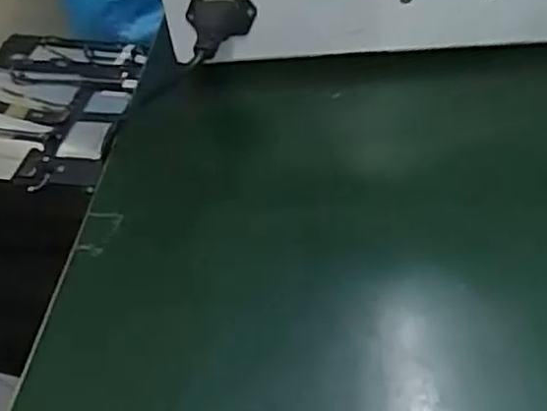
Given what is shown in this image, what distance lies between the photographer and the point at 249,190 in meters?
0.476

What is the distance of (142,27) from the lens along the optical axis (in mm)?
893

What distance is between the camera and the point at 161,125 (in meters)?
0.425

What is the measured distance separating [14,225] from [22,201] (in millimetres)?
23

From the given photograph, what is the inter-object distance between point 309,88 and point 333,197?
80mm

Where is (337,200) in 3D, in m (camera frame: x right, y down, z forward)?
(0.043, -0.005, 0.478)

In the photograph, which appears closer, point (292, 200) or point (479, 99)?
point (479, 99)

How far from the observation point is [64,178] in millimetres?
438

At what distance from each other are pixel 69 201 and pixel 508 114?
281 millimetres

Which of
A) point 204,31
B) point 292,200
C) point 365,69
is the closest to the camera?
point 204,31

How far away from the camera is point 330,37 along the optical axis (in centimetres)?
42.0

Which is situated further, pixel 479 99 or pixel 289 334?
pixel 289 334

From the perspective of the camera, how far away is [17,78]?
0.538 m

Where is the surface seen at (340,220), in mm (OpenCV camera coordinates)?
(45, 9, 481)

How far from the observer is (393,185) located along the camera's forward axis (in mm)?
470

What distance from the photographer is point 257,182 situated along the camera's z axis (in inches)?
18.70

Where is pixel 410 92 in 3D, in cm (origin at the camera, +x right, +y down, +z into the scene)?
(8.6, -7.2, 43.8)

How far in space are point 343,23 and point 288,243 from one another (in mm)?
161

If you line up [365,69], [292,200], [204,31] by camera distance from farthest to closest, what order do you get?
1. [292,200]
2. [365,69]
3. [204,31]

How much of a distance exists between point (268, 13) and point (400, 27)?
8.0 cm

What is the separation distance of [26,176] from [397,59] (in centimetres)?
25.2

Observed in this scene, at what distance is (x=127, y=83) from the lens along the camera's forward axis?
511 mm
